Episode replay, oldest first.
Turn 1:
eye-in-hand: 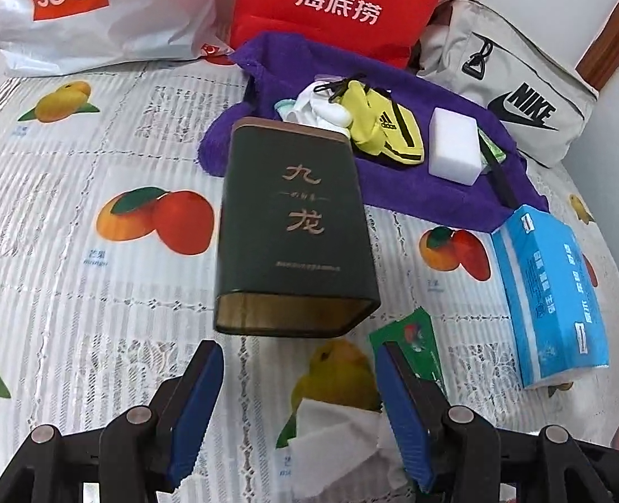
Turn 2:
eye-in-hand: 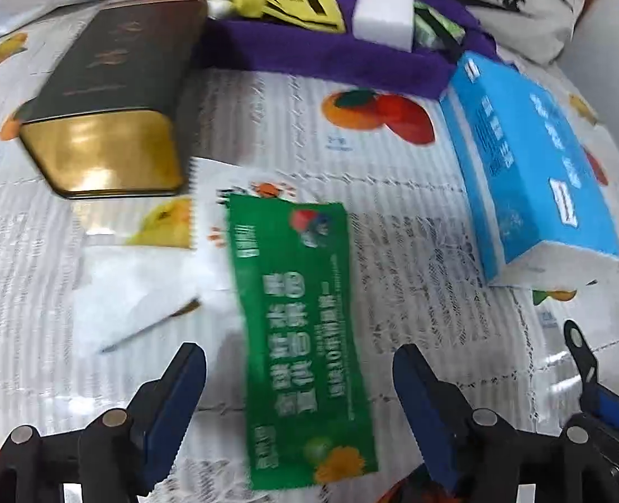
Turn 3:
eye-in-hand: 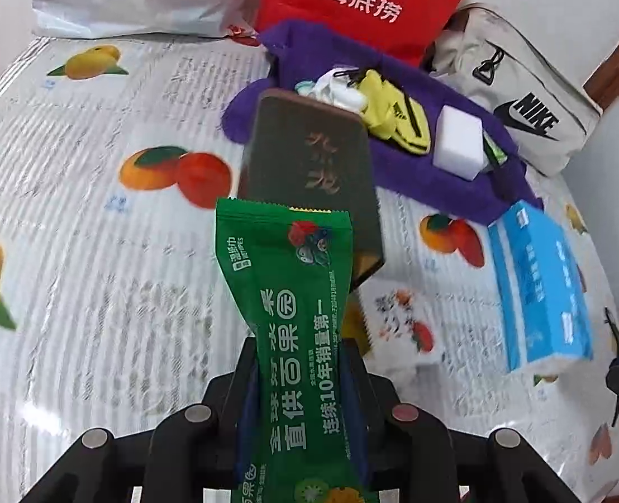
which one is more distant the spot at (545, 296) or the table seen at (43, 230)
spot at (545, 296)

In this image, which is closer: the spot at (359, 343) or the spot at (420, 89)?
spot at (359, 343)

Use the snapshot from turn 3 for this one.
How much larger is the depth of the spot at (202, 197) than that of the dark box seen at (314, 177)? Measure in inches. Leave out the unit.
1.7

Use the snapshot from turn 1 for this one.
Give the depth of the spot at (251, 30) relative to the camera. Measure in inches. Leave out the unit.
13.5

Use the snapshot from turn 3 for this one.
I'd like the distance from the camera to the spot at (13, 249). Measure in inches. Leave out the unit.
6.3

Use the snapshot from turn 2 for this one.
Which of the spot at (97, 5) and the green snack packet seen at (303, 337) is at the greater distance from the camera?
spot at (97, 5)

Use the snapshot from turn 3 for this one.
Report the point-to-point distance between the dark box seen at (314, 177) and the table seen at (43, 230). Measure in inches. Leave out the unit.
7.0

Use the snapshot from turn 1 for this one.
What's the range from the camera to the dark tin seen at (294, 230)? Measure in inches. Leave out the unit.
6.6

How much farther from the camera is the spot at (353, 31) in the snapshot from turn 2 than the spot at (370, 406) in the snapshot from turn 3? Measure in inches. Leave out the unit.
6.7

